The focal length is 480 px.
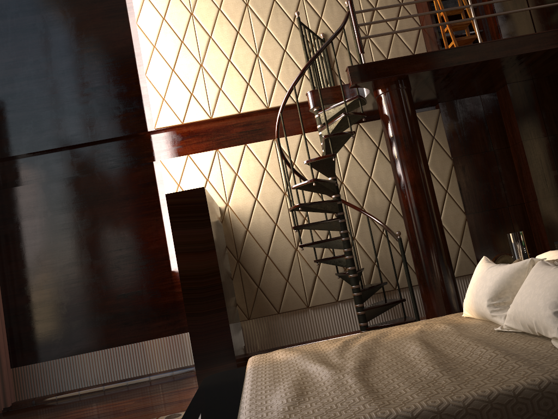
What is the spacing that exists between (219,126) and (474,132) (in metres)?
2.71

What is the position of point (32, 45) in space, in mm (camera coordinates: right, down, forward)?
(-2615, -1743, 5125)

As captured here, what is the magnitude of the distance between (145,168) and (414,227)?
2.75 metres

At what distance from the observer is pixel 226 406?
1958 mm

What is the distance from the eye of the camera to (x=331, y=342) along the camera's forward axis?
2.60 meters

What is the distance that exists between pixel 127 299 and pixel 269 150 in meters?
2.07

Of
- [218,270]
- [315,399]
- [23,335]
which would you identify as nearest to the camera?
[315,399]

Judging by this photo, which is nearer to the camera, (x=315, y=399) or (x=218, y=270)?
(x=315, y=399)

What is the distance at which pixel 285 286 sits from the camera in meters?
4.87

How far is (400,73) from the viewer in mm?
4076

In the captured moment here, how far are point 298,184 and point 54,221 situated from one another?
2577mm

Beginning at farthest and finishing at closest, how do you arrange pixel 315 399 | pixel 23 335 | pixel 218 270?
pixel 23 335
pixel 218 270
pixel 315 399

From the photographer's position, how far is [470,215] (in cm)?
501

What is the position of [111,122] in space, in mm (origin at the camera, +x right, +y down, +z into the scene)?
(-1750, -908, 5047)

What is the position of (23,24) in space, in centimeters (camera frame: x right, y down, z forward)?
(-272, -197, 515)

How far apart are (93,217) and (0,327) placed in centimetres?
134

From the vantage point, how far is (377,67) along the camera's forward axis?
13.4 ft

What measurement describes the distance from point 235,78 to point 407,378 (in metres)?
4.08

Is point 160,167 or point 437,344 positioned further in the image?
point 160,167

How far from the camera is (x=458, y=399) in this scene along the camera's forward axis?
1.37m

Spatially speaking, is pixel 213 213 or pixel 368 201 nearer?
pixel 213 213

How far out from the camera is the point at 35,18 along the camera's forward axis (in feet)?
16.9

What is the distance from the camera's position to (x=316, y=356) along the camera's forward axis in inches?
90.2
